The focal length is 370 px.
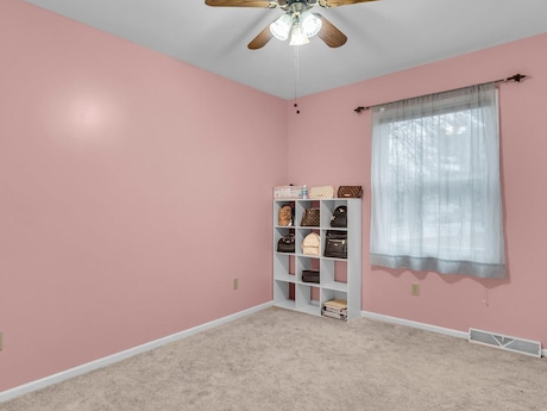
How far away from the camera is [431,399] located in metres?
2.41

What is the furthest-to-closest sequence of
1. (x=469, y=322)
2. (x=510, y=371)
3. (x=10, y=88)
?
(x=469, y=322), (x=510, y=371), (x=10, y=88)

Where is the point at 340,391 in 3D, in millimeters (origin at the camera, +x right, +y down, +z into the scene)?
(438, 1229, 2482)

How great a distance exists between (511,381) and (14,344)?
337 centimetres

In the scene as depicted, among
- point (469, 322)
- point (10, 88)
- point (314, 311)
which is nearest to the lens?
point (10, 88)

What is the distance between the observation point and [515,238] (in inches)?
129

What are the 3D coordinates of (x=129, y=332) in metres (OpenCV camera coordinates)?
(-1.20, 1.05, 2.95)

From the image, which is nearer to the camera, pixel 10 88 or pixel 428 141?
pixel 10 88

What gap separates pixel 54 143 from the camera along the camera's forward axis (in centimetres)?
249

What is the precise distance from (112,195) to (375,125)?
2728mm

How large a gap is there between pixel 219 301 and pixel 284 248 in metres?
1.09

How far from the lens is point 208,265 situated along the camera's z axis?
12.1ft

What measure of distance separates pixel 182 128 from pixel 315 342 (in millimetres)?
2324

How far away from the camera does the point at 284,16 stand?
2.15 metres

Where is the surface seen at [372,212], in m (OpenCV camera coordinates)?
(1.04, 0.07, 3.97)

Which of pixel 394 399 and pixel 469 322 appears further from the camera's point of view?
pixel 469 322

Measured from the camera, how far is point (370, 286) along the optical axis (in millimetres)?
4090

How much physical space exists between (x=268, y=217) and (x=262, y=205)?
0.60 feet

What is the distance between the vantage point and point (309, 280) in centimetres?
420

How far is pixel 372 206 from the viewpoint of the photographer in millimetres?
3978

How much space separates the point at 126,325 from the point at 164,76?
2.20 meters

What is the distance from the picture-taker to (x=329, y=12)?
8.63 feet

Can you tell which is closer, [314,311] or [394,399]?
[394,399]
